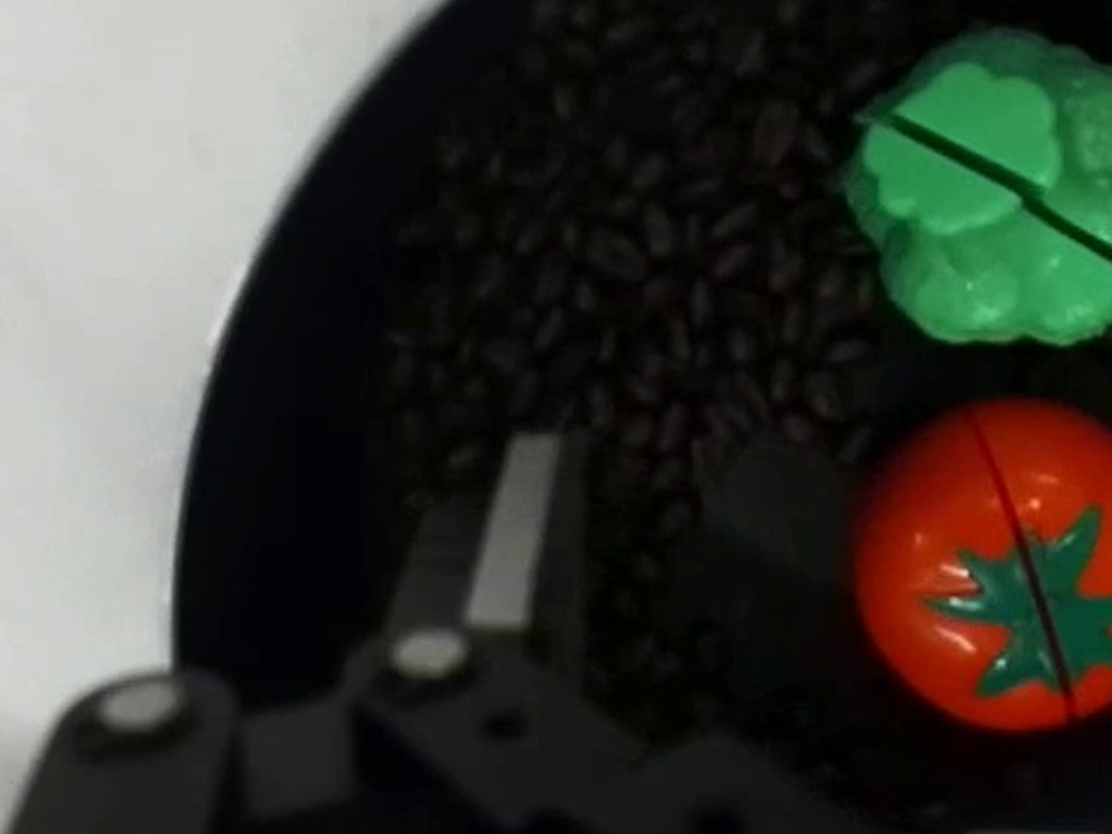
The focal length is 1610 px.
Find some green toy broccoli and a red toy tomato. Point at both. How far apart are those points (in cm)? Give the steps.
Green toy broccoli: at (1001, 182), depth ~ 23.7 cm
Red toy tomato: at (1021, 526), depth ~ 27.4 cm
Difference in the image plane ~ 5.7 cm
Depth difference = 27.4 - 23.7 = 3.7 cm
Total distance = sqrt(difference in the image plane**2 + depth difference**2) = sqrt(5.7**2 + 3.7**2) = 6.8 cm
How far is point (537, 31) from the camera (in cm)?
27.8
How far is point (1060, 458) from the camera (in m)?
0.278
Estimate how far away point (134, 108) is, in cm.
29.8
